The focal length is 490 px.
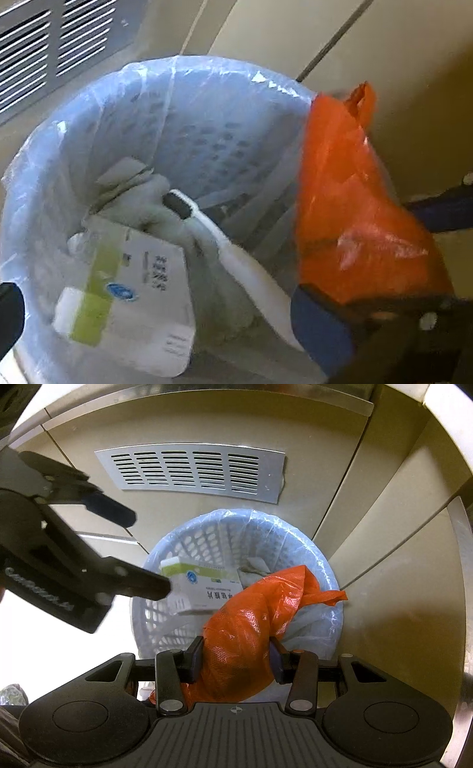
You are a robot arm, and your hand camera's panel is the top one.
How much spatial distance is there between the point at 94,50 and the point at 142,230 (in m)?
0.163

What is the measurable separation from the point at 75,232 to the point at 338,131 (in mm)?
192

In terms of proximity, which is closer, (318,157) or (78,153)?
(318,157)

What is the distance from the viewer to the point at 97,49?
0.231 metres

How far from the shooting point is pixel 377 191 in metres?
0.213

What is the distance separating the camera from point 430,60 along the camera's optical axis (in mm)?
260

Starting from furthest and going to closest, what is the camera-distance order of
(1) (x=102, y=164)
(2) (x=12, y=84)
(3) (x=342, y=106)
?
1. (1) (x=102, y=164)
2. (3) (x=342, y=106)
3. (2) (x=12, y=84)

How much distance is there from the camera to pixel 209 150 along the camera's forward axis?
37.0 centimetres

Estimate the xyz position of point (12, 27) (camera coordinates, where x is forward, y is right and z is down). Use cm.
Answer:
(16.3, -8.2, -6.2)

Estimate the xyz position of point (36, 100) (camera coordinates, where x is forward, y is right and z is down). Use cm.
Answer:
(22.8, -9.9, -4.5)

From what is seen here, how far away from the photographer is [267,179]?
14.76 inches

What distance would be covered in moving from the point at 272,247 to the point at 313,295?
0.273 metres

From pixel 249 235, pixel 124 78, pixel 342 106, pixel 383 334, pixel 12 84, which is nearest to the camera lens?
pixel 383 334

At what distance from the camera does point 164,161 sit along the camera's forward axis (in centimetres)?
37.4

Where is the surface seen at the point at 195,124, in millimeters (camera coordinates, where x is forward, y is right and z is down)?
(342, -28, -47)

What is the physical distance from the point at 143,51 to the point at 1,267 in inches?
5.89

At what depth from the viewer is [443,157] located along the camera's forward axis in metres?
0.295

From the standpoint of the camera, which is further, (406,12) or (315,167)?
(406,12)

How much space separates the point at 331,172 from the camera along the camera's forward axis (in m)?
0.217

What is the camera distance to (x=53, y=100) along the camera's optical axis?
0.242 meters

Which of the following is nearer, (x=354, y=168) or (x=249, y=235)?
(x=354, y=168)

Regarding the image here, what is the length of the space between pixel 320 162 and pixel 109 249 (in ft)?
0.483

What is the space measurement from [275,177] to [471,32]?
18.4 cm
